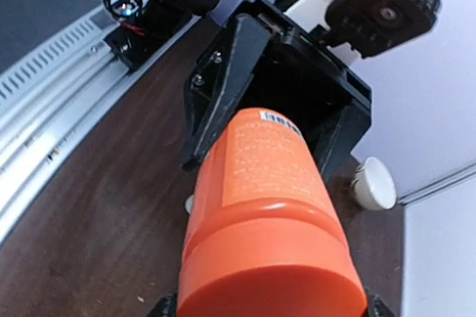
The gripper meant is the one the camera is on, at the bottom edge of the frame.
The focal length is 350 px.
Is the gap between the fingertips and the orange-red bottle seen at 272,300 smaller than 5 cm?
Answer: Yep
